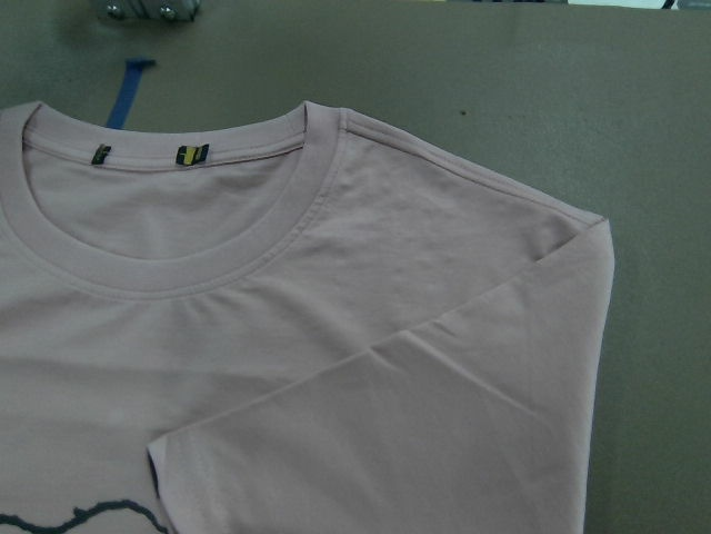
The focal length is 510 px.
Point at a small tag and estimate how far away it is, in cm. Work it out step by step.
Location: (189, 155)
Opposite edges: (176, 156), (207, 153)
Size in pixels = sqrt((207 - 176)^2 + (156 - 153)^2) = 31 px
Real size: about 1.7 cm
Depth = focal length * real size / size in pixels = 510 * 1.7 / 31 = 28.0 cm
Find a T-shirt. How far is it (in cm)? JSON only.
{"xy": [302, 322], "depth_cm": 22.8}
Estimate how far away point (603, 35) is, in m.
0.276
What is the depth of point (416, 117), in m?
0.266
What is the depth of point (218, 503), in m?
0.201
